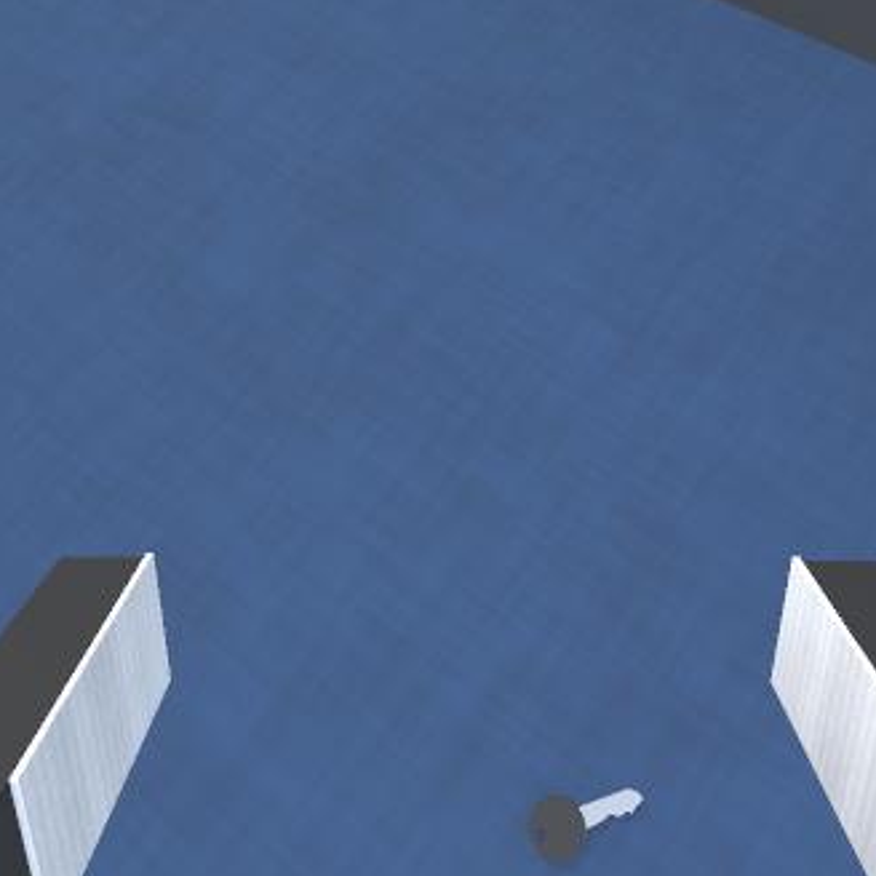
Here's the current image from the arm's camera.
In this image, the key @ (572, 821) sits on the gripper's right.
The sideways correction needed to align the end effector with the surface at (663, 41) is 10.3 centimetres right.
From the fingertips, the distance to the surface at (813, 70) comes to 38.3 centimetres.
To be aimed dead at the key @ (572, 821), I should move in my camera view down.
